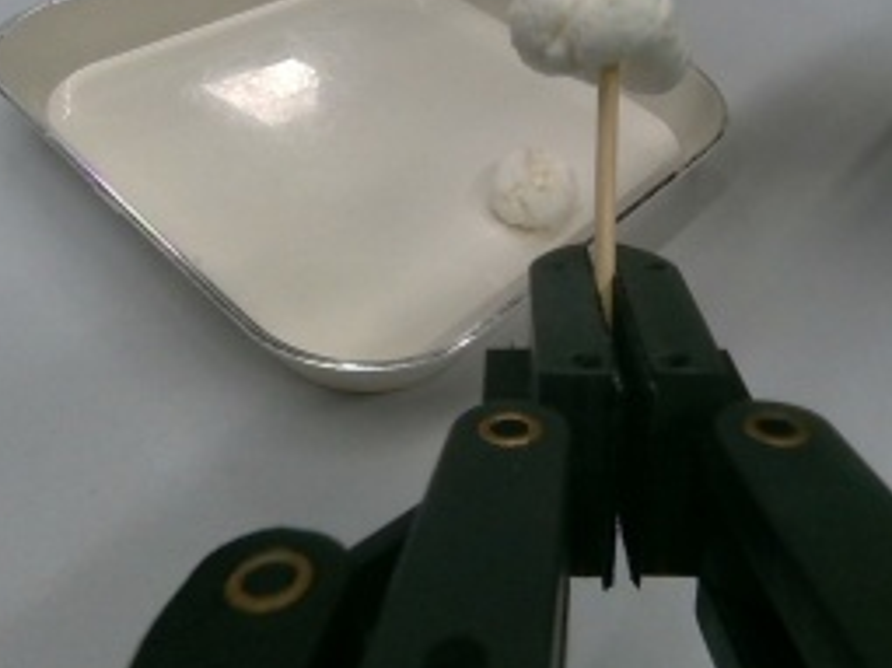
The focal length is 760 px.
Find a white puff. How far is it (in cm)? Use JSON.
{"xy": [536, 190], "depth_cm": 19.0}
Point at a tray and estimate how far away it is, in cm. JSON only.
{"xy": [285, 92], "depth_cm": 21.3}
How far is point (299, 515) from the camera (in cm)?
13.6
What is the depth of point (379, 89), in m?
0.221
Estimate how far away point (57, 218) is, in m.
0.172
